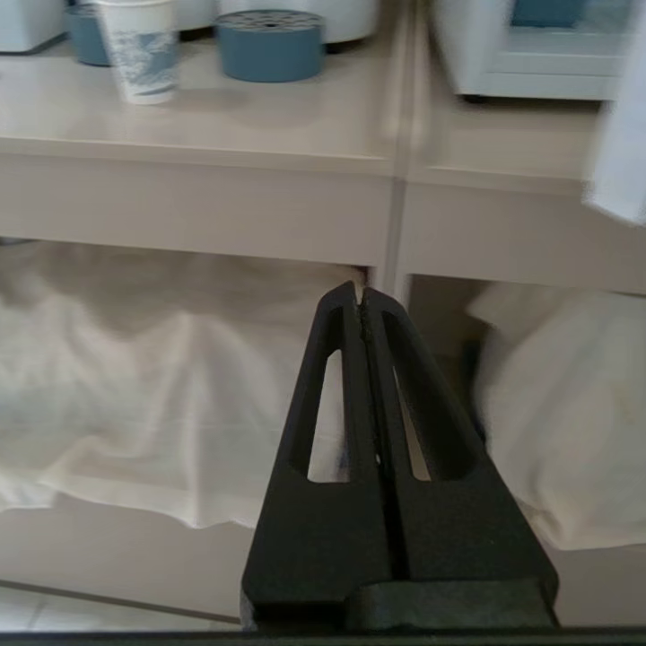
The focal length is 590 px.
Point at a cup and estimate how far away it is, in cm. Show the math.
Pixel: (134, 39)
Opposite edges: (109, 53), (177, 49)
Apparent size = √((177 - 109)² + (53 - 49)²) = 68 px
True size ≈ 6.2 cm
Distance from the camera = focal length × true size / apparent size = 590 × 6.2 / 68 = 53.8 cm
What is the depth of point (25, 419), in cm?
86.1
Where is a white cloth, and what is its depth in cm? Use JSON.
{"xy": [98, 360], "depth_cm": 79.5}
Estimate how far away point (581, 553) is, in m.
0.76
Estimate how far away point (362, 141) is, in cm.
50.0
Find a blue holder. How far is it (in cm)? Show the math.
Pixel: (269, 39)
Opposite edges: (219, 46), (323, 46)
Apparent size = 323 - 219 = 104 px
True size ≈ 11.2 cm
Distance from the camera = focal length × true size / apparent size = 590 × 11.2 / 104 = 63.5 cm
